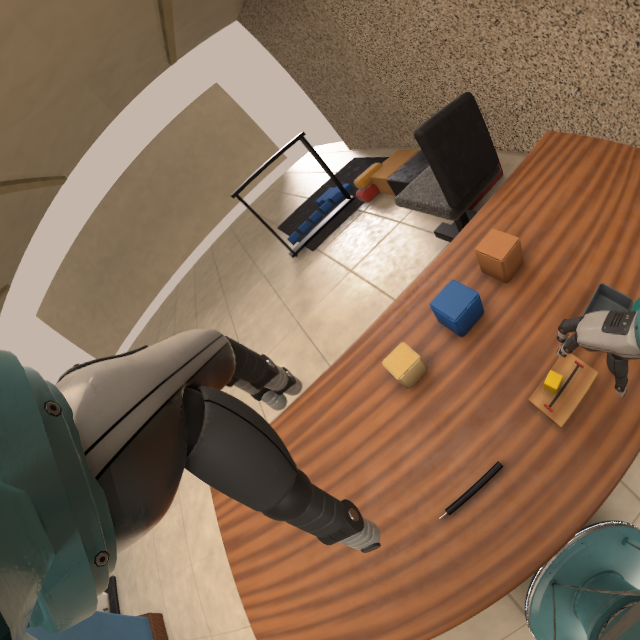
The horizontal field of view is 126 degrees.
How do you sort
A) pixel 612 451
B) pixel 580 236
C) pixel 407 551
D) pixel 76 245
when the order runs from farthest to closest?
pixel 76 245, pixel 580 236, pixel 407 551, pixel 612 451

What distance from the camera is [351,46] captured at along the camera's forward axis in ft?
6.785

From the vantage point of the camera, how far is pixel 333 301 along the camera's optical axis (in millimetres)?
2221

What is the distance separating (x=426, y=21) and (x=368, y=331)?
2498 mm

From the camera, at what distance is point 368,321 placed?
187.5cm

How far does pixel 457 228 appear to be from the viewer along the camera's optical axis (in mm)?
1571

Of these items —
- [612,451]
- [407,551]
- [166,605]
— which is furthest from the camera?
[166,605]

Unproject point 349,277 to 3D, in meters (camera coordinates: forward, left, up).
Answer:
(2.270, -0.233, 0.336)

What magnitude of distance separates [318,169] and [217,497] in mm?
5003

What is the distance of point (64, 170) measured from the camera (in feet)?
7.977

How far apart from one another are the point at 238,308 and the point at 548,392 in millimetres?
3140

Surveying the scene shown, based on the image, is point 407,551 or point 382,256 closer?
point 407,551

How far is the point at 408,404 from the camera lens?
0.600 m

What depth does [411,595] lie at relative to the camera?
34.0 cm

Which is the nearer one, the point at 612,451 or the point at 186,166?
the point at 612,451

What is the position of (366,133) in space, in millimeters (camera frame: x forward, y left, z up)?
(3490, -659, 2644)

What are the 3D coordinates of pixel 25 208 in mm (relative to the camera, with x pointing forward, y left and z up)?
(2030, 3606, 1365)

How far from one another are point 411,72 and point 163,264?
7409mm

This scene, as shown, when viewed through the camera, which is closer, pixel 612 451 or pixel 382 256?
pixel 612 451

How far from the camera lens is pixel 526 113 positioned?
4.631 feet

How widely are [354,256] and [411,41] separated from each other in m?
2.083

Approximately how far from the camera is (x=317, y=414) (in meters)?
0.740

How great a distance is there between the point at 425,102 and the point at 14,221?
482.7cm
